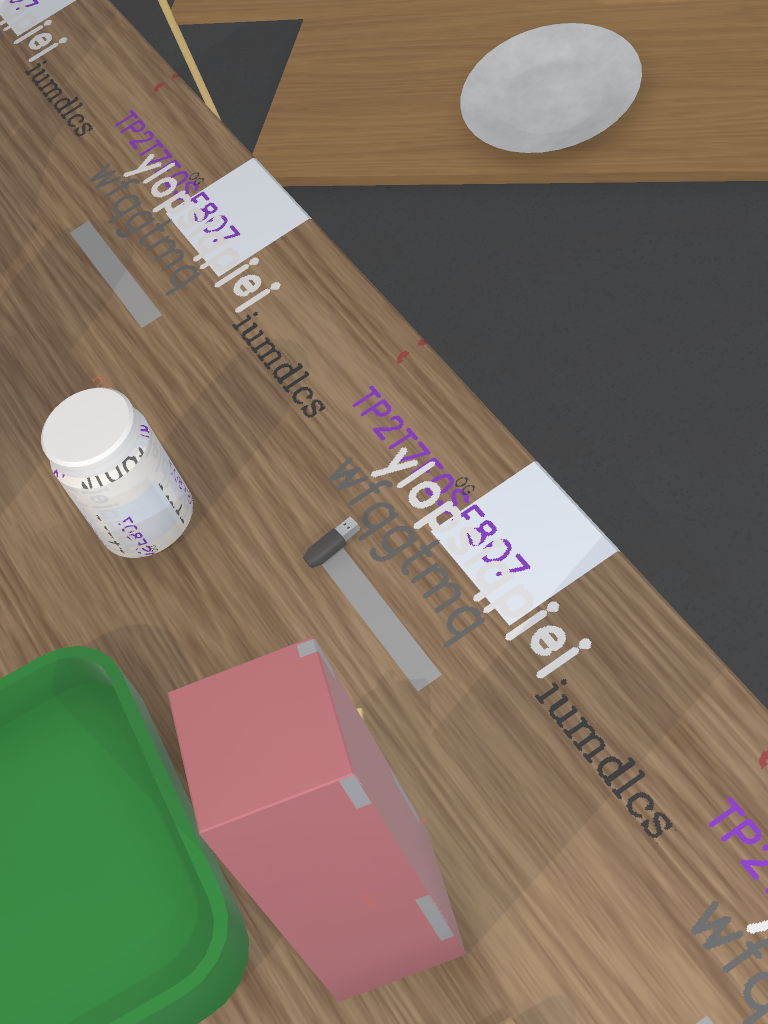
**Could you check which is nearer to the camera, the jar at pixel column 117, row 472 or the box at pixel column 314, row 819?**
the box

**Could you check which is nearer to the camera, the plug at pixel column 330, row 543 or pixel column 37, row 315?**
the plug at pixel column 330, row 543

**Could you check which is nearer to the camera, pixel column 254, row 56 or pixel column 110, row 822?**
pixel column 110, row 822

